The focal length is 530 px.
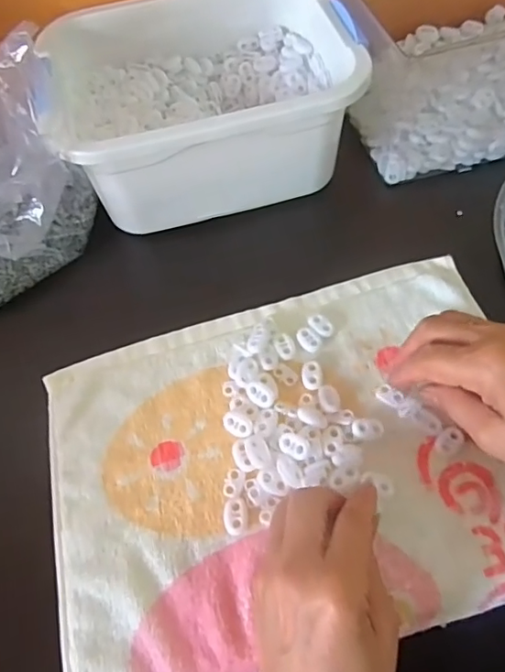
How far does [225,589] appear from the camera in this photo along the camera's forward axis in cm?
33.3

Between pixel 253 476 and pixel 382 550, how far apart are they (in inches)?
3.61

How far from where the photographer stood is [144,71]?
0.473 m

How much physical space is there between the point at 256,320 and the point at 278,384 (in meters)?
0.059

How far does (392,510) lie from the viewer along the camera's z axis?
34.4 centimetres

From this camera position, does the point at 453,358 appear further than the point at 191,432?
No

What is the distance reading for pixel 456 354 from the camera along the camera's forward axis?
0.306 meters

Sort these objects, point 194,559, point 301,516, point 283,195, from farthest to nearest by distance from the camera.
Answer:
point 283,195 → point 194,559 → point 301,516

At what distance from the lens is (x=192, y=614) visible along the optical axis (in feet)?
1.076

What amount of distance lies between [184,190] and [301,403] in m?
0.198

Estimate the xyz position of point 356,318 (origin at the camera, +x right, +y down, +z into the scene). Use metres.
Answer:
(0.081, -0.015, 0.417)

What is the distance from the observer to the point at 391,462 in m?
0.359

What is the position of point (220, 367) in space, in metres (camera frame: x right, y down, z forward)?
(-0.024, 0.023, 0.405)

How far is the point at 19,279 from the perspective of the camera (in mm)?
445

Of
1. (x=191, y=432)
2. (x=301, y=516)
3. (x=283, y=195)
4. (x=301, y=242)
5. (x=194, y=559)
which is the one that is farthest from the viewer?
(x=301, y=242)

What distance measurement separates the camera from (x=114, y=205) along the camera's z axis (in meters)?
0.434

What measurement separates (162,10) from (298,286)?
291mm

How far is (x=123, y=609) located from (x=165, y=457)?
92mm

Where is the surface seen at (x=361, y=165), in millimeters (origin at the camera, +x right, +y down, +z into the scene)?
(103, -162, 490)

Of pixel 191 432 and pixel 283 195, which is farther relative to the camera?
pixel 283 195

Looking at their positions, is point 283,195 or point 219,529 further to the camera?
point 283,195

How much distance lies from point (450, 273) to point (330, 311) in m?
0.104

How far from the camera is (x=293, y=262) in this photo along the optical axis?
53.7 centimetres
